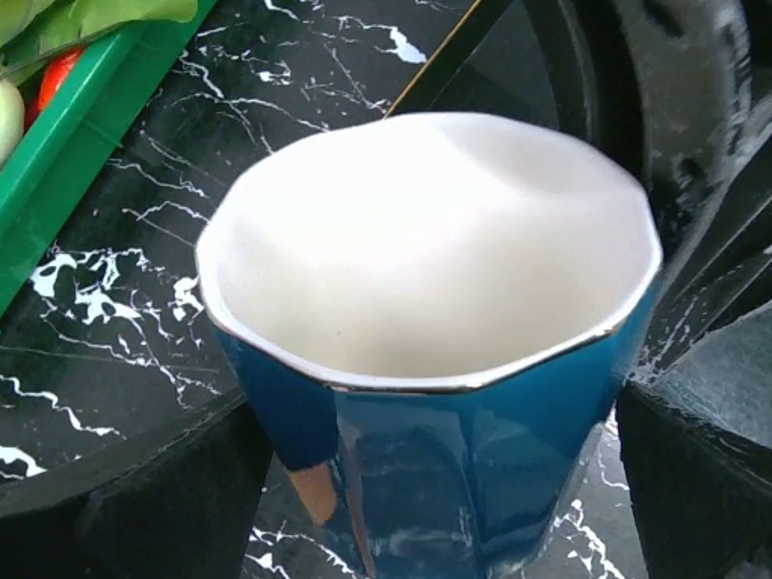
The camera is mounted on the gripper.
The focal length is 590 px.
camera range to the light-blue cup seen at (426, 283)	13.7 cm
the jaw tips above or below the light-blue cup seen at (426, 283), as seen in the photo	below
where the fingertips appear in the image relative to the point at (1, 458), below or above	above
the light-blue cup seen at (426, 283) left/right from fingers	left: 0.4 cm
